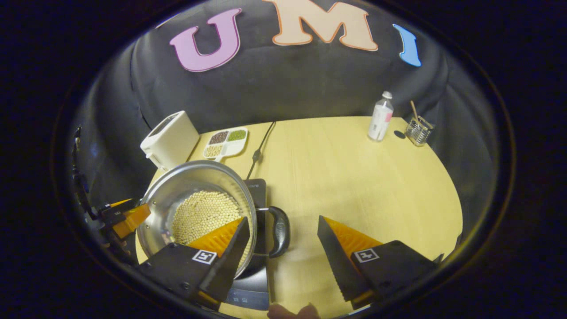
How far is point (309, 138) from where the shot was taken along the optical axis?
17.88 inches

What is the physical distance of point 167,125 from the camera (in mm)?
325

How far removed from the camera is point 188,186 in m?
0.258

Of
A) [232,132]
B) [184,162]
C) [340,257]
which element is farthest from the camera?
[232,132]

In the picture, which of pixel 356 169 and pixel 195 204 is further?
pixel 356 169

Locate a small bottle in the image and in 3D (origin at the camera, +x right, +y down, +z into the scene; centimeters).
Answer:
[380, 116], at (29.0, -16.1, 33.6)

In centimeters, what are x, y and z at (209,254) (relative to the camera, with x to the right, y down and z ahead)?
(-4.9, 6.8, 6.5)

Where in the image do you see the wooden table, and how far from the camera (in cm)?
[354, 177], 33.4 cm

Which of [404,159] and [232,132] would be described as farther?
[232,132]

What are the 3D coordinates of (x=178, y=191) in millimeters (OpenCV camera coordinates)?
(-234, 71, 247)

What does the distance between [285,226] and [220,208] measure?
6.01 inches

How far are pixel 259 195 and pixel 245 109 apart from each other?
387mm

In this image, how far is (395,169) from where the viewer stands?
0.325 metres

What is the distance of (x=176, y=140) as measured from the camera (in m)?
0.369

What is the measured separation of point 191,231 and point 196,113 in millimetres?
475

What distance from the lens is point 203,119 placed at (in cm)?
48.6

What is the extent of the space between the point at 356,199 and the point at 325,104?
0.400m

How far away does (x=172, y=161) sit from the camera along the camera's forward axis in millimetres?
356

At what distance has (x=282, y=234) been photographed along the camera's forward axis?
0.151m
